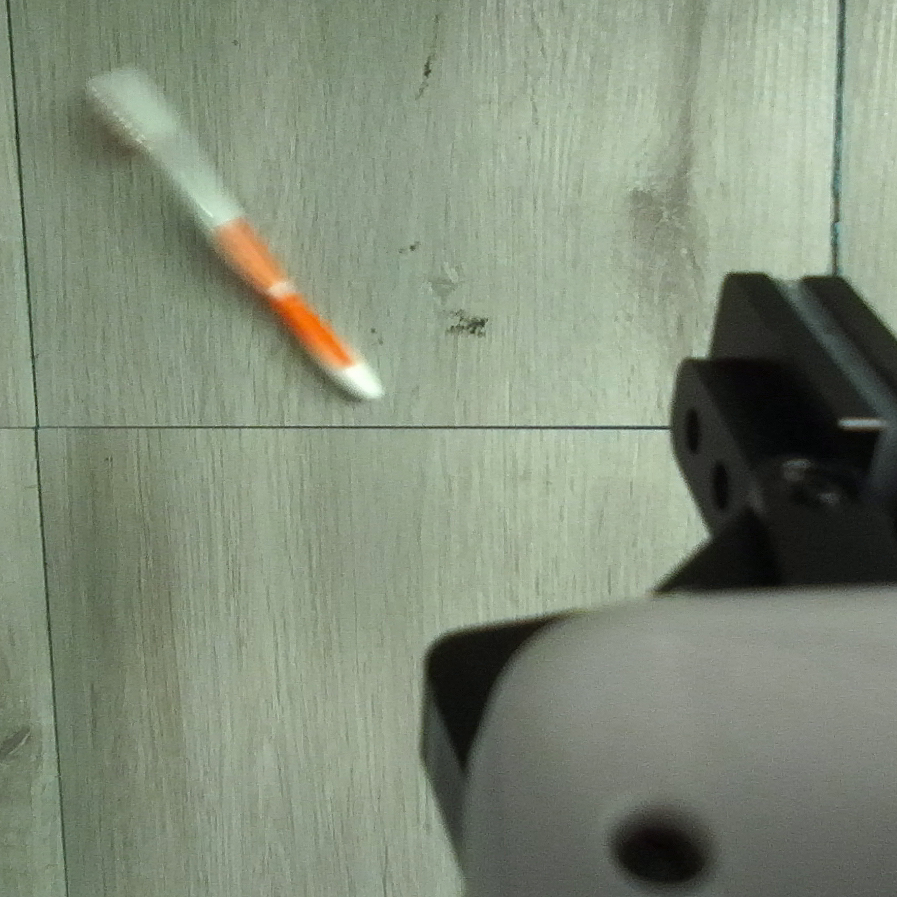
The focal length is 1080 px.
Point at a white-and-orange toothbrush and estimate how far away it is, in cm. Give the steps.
Pixel: (128, 100)
Edge pixels: (105, 73), (376, 398)
Span in pixels = √((376 - 105)² + (398 - 73)²) = 423 px
Real span ≈ 16.4 cm
Distance = focal length · real span / span in pixels = 1080 · 16.4 / 423 = 41.9 cm
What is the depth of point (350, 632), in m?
0.436
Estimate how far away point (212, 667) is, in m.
0.445
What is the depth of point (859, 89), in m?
0.381
